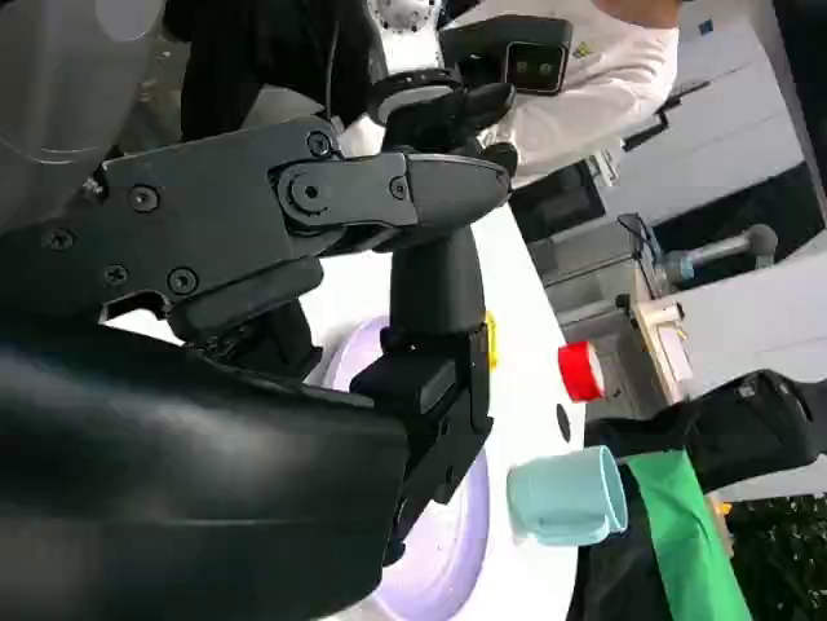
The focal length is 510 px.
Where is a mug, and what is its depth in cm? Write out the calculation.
Location: (567, 492)
Edges: (511, 513), (623, 488)
Size in the image = √((623 - 511)² + (513 - 488)²) = 115 px
Actual size ≈ 11.1 cm
Distance = focal length · actual size / size in the image = 510 · 11.1 / 115 = 49.2 cm
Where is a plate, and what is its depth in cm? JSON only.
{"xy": [446, 555], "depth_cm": 34.6}
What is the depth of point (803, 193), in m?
2.10
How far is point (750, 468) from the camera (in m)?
1.23
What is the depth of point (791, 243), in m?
2.13
